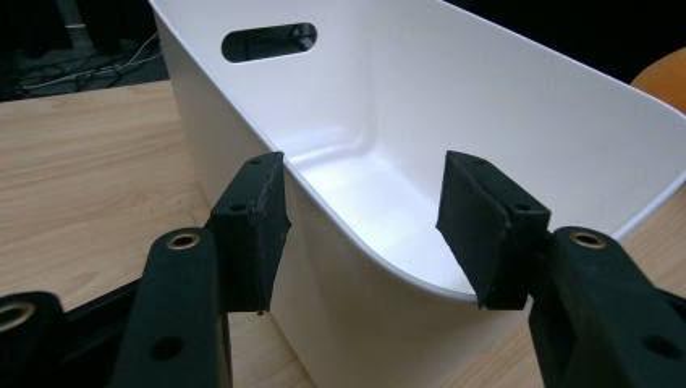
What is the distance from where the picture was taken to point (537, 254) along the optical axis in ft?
0.254

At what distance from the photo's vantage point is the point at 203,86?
17.6 cm

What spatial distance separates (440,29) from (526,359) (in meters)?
0.243

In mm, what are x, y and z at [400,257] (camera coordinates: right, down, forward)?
(43, 48, 266)

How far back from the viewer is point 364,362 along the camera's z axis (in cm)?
12.1

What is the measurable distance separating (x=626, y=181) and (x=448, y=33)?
6.20 inches

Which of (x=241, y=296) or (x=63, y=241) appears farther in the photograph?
(x=63, y=241)

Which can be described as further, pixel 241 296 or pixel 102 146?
pixel 102 146

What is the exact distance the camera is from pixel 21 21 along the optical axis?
1548 mm

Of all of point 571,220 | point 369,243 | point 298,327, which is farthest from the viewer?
point 369,243

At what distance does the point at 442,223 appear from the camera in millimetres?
110

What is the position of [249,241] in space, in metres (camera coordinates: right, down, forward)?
(-0.021, 0.011, 0.078)

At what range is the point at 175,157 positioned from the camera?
0.313 m

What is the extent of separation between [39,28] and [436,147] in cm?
209.7

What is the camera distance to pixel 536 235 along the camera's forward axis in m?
0.077

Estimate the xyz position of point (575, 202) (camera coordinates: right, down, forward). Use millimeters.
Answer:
(147, 5, 221)

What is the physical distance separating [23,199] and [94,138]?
82 mm

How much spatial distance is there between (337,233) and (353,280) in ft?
0.047

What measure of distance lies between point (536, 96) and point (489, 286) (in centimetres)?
19.7

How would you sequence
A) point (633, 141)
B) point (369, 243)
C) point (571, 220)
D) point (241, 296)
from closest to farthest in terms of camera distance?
point (241, 296) < point (633, 141) < point (571, 220) < point (369, 243)

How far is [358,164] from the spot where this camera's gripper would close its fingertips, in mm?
233

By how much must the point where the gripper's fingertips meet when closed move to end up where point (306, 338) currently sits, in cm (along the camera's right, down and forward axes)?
(-2.3, 7.5, 6.3)

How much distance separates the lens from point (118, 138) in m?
0.321

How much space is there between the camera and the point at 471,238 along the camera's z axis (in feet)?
0.299

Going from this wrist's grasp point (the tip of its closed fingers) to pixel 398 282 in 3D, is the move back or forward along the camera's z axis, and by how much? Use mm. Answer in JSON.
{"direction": "back", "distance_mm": 22}

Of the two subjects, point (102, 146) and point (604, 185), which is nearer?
point (604, 185)

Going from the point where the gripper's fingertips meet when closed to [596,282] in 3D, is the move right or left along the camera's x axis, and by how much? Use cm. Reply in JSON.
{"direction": "right", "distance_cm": 4.0}
